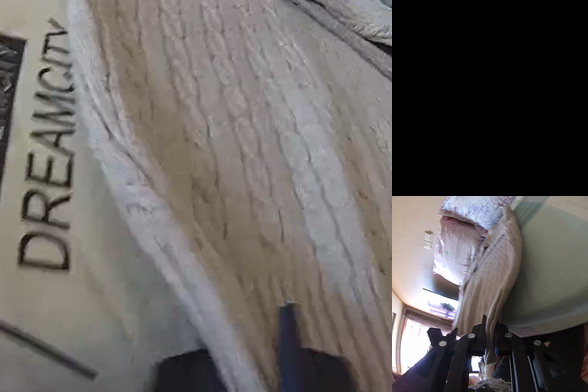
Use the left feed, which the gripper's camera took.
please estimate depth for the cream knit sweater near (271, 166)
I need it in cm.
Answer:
17.5
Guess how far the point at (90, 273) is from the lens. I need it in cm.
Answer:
11.8
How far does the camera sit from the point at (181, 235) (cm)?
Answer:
11.4
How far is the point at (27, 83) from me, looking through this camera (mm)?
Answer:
140
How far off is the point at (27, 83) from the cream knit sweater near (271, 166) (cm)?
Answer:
9.4
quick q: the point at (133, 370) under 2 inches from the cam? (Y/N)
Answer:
N
